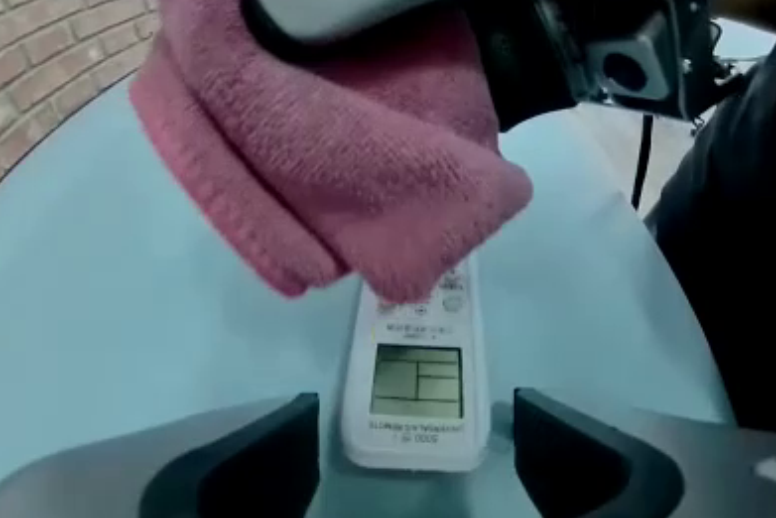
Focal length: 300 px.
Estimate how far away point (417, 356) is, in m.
0.10
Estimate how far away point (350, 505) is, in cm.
8.0
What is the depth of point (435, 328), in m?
0.11
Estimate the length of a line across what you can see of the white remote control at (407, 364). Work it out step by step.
Actual span ≈ 4.6 cm
Endpoints: (350, 364), (485, 364)
Apparent span = 485 − 350 = 135 px
